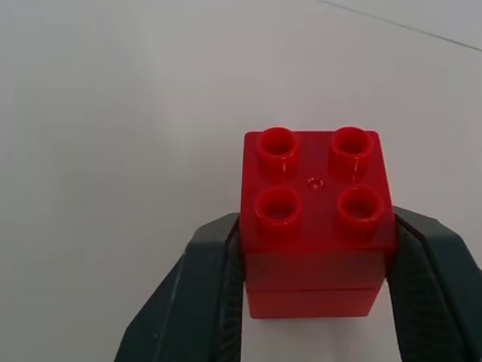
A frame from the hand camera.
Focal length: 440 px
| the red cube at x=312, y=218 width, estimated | 3 centimeters. |
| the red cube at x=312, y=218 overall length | 4 centimeters. |
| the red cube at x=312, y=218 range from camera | 9 centimeters. |
